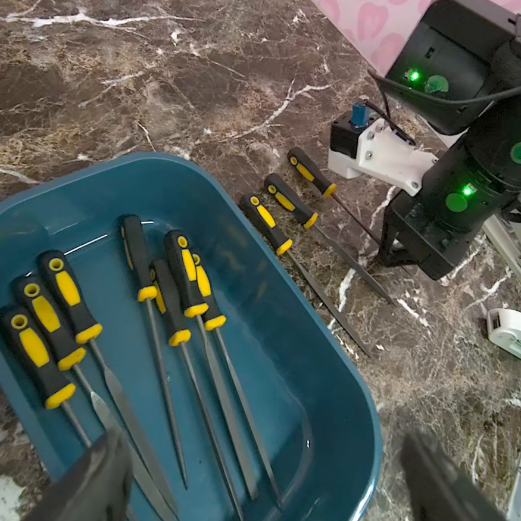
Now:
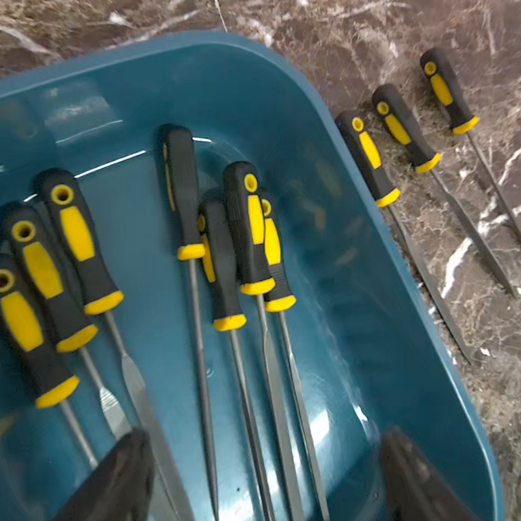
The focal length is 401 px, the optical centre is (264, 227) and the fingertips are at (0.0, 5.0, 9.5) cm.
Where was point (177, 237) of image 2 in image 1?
[137, 287]
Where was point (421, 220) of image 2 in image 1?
[314, 259]
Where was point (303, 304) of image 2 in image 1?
[232, 322]
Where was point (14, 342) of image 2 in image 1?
[29, 362]
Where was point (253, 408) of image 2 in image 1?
[204, 399]
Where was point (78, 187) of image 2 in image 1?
[67, 259]
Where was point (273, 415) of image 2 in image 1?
[220, 403]
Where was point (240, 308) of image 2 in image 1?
[185, 327]
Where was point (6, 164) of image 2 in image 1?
[16, 251]
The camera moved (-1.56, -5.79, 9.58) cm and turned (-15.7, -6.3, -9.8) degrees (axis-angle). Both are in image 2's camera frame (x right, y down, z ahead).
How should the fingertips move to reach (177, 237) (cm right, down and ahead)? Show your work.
In image 1: (137, 287)
Lens distortion: small
Without the rotation = (137, 287) rotated by (15.7, 6.3, 9.8) degrees = (185, 158)
Parallax in y = 158 − 237 = -79 px
Pixels from centre = 158 − 227 = -69 px
Depth = (focal length × move down − pixels from centre × move ahead) ÷ parallax = (401 × (-5.79) − (-69) × 9.58) ÷ (-79) = (-2321.79 − (-661.02)) ÷ (-79) = -1660.77 ÷ (-79) = 21.0 cm
Right of the camera = (x − centre x) × depth ÷ focal length = (177 − 264) × 21.0 ÷ 401 = -4.6 cm
Down from the camera = (y − centre y) × depth ÷ focal length = (237 − 227) × 21.0 ÷ 401 = 0.5 cm
From the fingertips = (right, down, depth) − fingertips = (-4.6, 0.5, 21.0) − (0.0, 5.0, 9.5) = (-4.6, -4.5, 11.5) cm
Between the fingers? no
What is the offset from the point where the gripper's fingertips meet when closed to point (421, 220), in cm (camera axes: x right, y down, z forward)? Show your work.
In image 1: (314, 259)
Lens distortion: small
Without the rotation = (314, 259) rotated by (15.7, 6.3, 9.8) degrees = (364, 160)
Parallax in y = 160 − 220 = -60 px
Pixels from centre = 160 − 227 = -67 px
Depth = (focal length × move down − pixels from centre × move ahead) ÷ parallax = (401 × (-5.79) − (-67) × 9.58) ÷ (-60) = (-2321.79 − (-641.86)) ÷ (-60) = -1679.93 ÷ (-60) = 28.0 cm
Right of the camera = (x − centre x) × depth ÷ focal length = (421 − 264) × 28.0 ÷ 401 = 11.0 cm
Down from the camera = (y − centre y) × depth ÷ focal length = (220 − 227) × 28.0 ÷ 401 = -0.5 cm
From the fingertips = (right, down, depth) − fingertips = (11.0, -0.5, 28.0) − (0.0, 5.0, 9.5) = (11.0, -5.5, 18.5) cm
Between the fingers? no
